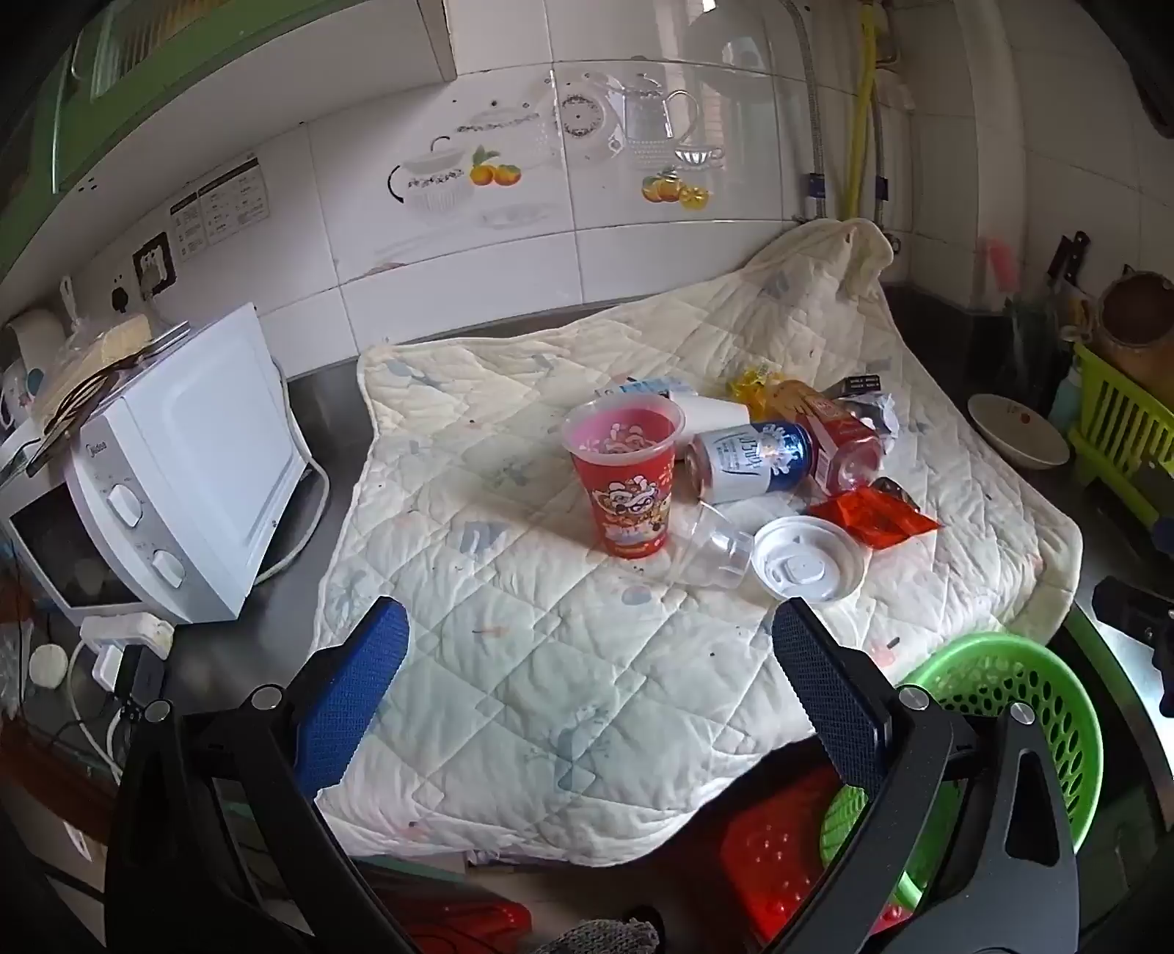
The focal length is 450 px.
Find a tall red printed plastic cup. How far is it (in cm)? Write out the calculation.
Pixel: (621, 439)
Opposite edges: (604, 547), (628, 394)
Span in pixels = sqrt((628 - 604)^2 + (547 - 394)^2) = 155 px
Actual span ≈ 12.5 cm
Distance from the camera = focal length * actual span / span in pixels = 450 * 12.5 / 155 = 36.3 cm
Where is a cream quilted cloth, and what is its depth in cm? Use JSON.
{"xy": [569, 704], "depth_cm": 26.8}
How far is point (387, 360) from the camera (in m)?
0.543
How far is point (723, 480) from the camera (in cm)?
37.7
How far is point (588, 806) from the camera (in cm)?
22.6
